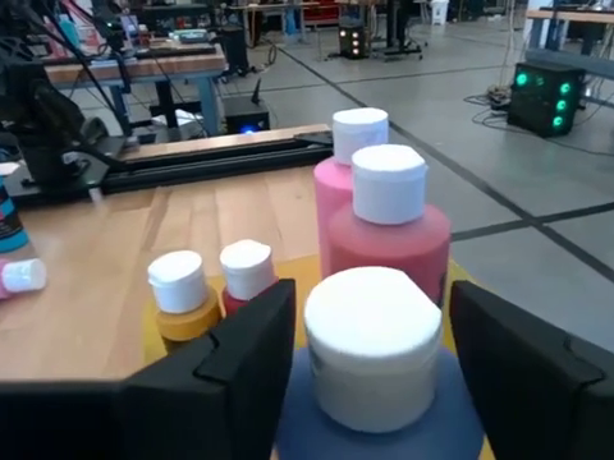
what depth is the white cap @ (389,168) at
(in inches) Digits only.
5.7
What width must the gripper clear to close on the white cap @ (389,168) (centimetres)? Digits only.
2.6
